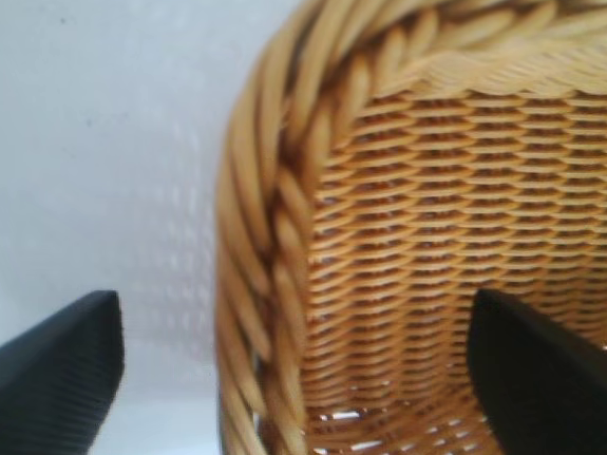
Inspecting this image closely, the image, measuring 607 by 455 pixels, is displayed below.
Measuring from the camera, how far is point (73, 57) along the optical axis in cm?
14.5

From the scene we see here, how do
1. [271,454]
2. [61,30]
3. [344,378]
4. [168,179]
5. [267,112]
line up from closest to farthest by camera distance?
1. [267,112]
2. [271,454]
3. [61,30]
4. [168,179]
5. [344,378]

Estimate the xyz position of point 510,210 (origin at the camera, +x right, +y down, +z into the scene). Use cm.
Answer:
(7.4, -0.6, 19.5)

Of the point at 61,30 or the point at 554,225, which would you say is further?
the point at 554,225

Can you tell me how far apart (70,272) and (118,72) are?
6.3 centimetres

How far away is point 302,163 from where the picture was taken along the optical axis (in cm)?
8.3

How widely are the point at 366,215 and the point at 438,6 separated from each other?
0.308ft

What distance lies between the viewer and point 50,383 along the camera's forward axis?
3.61 inches

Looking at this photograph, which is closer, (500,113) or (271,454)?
(271,454)

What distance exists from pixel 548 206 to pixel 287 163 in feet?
0.495

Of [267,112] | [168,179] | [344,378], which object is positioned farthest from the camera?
[344,378]

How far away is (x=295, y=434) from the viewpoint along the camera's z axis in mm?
102

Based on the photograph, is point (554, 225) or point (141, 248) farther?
point (554, 225)

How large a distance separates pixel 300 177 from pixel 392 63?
0.073ft

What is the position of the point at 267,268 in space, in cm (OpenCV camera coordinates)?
(-0.6, 0.7, 8.8)

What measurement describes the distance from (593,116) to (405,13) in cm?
14.0

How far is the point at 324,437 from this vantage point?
20.0 centimetres

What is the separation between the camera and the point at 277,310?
92 millimetres

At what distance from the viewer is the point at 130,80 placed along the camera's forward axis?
0.152 meters

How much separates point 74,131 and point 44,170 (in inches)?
0.55

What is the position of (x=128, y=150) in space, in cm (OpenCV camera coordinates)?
(-5.1, -2.3, 15.9)

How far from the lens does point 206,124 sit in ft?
0.538

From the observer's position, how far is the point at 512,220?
198mm
